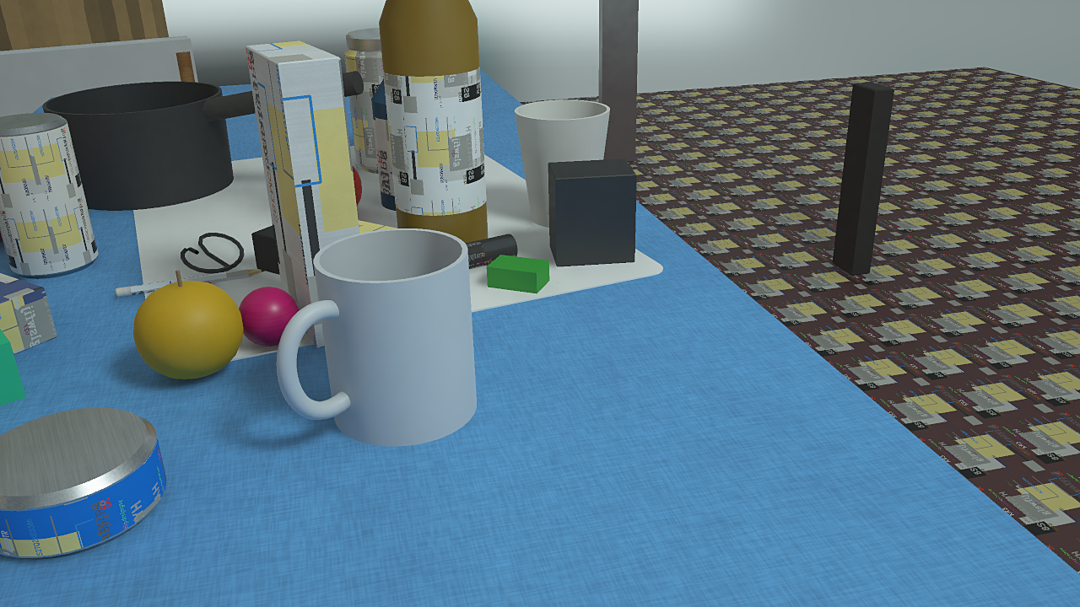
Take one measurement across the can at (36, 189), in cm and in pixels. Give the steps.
Actual size ≈ 12.9 cm
Opposite edges: (19, 114), (57, 276)
Size in the image = sqrt((57 - 19)^2 + (276 - 114)^2) = 166 px
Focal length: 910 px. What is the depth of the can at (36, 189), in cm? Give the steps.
Depth = focal length * actual size / size in the image = 910 * 12.9 / 166 = 70.7 cm
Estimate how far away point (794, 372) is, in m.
0.56
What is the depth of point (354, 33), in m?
0.96
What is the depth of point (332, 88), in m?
0.55
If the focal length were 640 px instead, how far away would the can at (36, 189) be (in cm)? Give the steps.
Depth = focal length * actual size / size in the image = 640 * 12.9 / 166 = 49.7 cm
